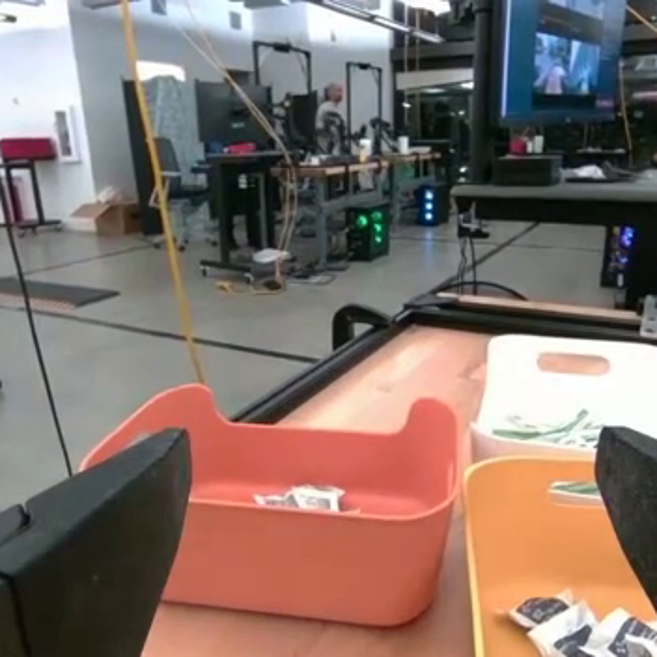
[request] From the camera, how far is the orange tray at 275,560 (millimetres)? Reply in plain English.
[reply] 300 millimeters or so.
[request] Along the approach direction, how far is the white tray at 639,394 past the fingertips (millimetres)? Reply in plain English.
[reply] About 309 millimeters.
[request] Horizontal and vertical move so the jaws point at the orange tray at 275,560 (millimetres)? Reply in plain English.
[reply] Roughly 41 millimeters to the left and 150 millimeters down.
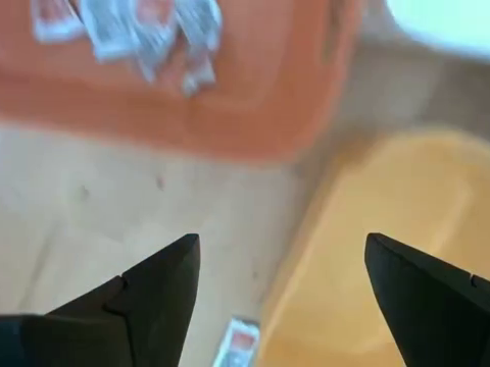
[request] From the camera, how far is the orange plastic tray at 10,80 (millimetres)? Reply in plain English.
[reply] 172 millimeters or so.
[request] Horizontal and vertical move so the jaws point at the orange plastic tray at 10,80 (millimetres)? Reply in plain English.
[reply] Roughly 137 millimeters to the left and 50 millimeters up.
